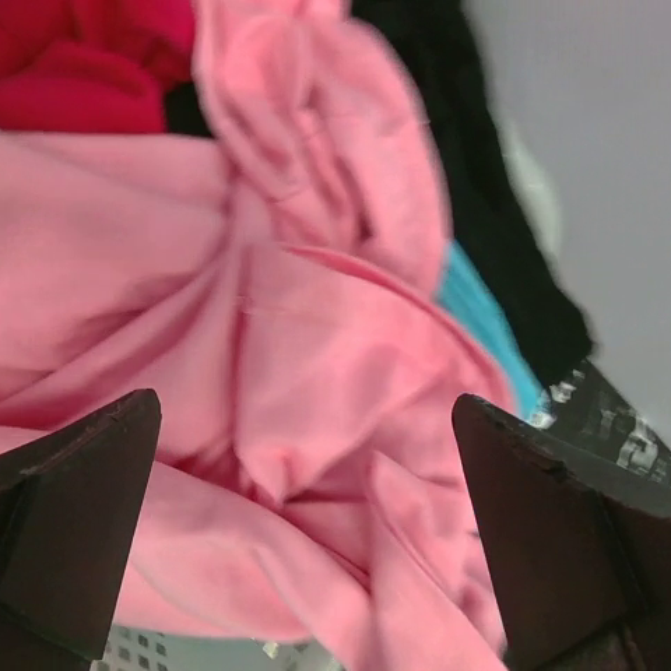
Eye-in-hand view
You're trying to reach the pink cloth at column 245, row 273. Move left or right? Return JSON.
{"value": "left"}
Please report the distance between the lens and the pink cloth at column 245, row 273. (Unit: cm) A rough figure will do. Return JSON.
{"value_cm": 19}
